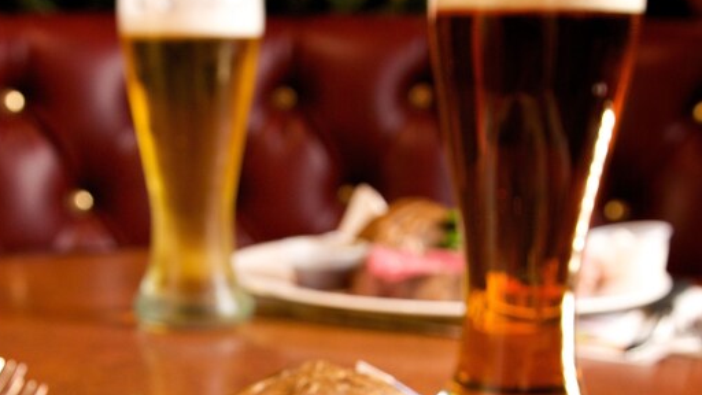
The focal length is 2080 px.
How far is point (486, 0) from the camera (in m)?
0.809
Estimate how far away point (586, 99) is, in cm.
82.0
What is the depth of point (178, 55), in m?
1.020
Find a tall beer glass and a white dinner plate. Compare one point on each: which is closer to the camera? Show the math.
Tall beer glass: at (527, 148), depth ≈ 82.1 cm
White dinner plate: at (316, 248), depth ≈ 112.7 cm
Compare the depths: 82.1 < 112.7
Closer to the camera: tall beer glass
